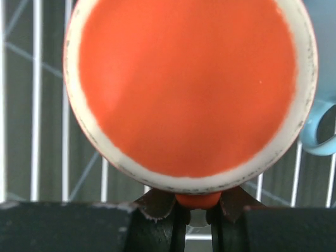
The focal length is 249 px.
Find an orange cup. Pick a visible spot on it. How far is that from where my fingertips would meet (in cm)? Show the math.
Where the fingertips would meet: pixel (198, 164), depth ≈ 14.9 cm
Orange cup: pixel (189, 77), depth ≈ 6.4 cm
Ahead = object depth − fingertip depth = 6.4 − 14.9 = -8.5 cm
Right of the fingertips ≈ -0.1 cm
Down from the fingertips ≈ -3.2 cm
Straight-line distance = √(ahead² + right² + down²) = √((-8.5)² + (-0.1)² + (-3.2)²) = 9.1 cm
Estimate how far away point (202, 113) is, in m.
0.065
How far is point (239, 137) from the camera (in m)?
0.067
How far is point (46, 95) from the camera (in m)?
0.197
